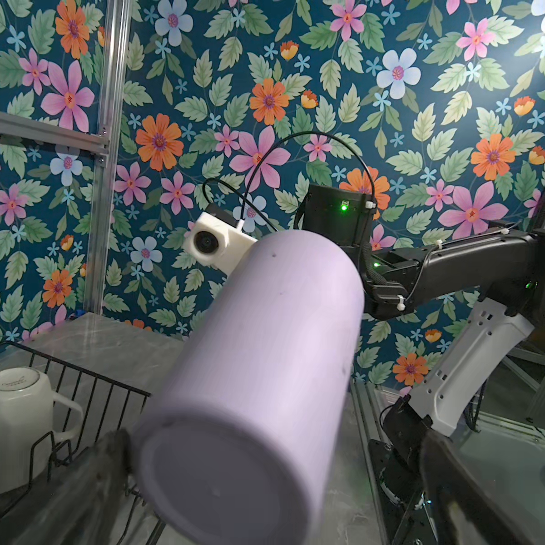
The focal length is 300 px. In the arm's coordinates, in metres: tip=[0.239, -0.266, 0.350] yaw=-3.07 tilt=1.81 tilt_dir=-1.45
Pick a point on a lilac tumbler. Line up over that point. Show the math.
Lilac tumbler: pixel (236, 430)
Where the gripper would land: (272, 452)
Offset right in the picture ~ -0.013 m
Offset up in the picture ~ -0.010 m, ignoring height (the point only appears above the landing spot because of the viewpoint)
Picture right, in the arm's axes = (cos(yaw), sin(yaw)) = (cos(-3.07), sin(-3.07)) = (-0.997, -0.072)
Picture up, in the arm's axes = (-sin(yaw), cos(yaw)) = (0.072, -0.997)
Move = offset right * picture right + offset up * picture up = -0.013 * (-0.997, -0.072) + (-0.010) * (0.072, -0.997) = (0.012, 0.011) m
New position = tip + move = (0.239, -0.266) + (0.012, 0.011) = (0.251, -0.255) m
Length of the move = sqrt(0.012**2 + 0.011**2) = 0.016 m
Lined up before moving (within 0.02 m)? 0.016 < 0.02, so yes
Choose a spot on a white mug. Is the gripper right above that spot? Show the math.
White mug: pixel (12, 402)
Where the gripper would land: (272, 452)
Offset right in the picture ~ -0.249 m
Offset up in the picture ~ 0.221 m
Picture right, in the arm's axes = (cos(yaw), sin(yaw)) = (cos(-3.07), sin(-3.07)) = (-0.997, -0.072)
Picture up, in the arm's axes = (-sin(yaw), cos(yaw)) = (0.072, -0.997)
Move = offset right * picture right + offset up * picture up = -0.249 * (-0.997, -0.072) + 0.221 * (0.072, -0.997) = (0.264, -0.202) m
New position = tip + move = (0.239, -0.266) + (0.264, -0.202) = (0.503, -0.468) m
Length of the move = sqrt(0.264**2 + (-0.202)**2) = 0.332 m
Lined up (within 0.02 m)? 0.332 >= 0.02, so no
